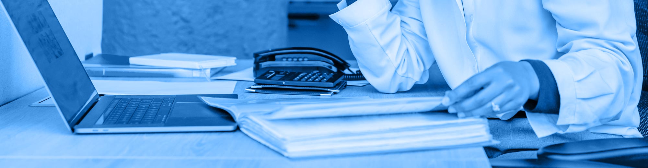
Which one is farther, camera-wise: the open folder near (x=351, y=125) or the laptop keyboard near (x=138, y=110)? The laptop keyboard.
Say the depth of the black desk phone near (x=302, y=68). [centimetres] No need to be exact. 139 centimetres.
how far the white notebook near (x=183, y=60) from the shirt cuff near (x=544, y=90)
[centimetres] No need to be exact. 76 centimetres.
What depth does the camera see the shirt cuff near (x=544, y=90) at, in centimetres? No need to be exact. 93 centimetres.
